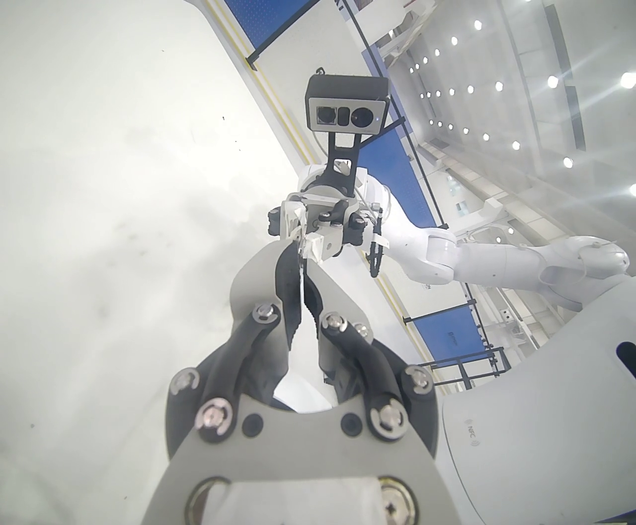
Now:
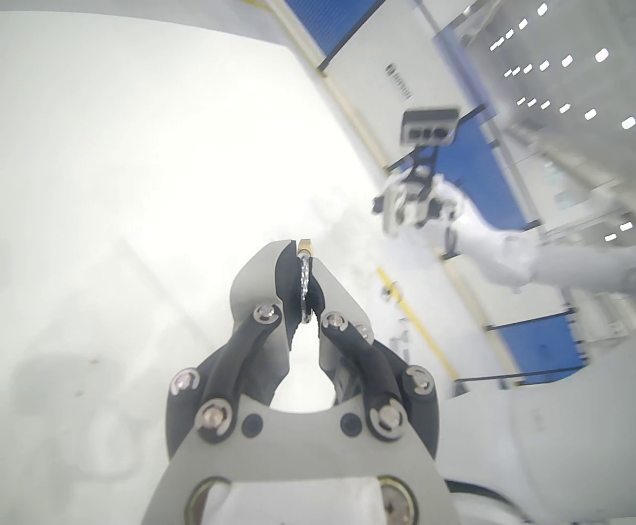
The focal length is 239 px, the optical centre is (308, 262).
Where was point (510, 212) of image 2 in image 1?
[423, 217]
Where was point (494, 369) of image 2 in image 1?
[415, 358]
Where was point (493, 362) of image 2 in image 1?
[414, 351]
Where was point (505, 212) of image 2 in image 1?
[420, 216]
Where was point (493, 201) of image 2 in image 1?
[408, 207]
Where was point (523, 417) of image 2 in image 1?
[458, 428]
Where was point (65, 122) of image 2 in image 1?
out of view
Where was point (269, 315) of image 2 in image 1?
moved
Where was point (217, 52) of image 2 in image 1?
out of view
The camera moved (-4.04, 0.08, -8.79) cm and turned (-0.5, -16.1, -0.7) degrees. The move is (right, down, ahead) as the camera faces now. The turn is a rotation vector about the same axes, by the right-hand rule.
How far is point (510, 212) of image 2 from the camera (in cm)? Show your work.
In image 1: (423, 217)
Lens distortion: too large to triangulate
Depth by eye ~ 255.8 cm
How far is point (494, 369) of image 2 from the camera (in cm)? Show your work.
In image 1: (415, 358)
Lens distortion: too large to triangulate
Depth by eye ~ 310.2 cm
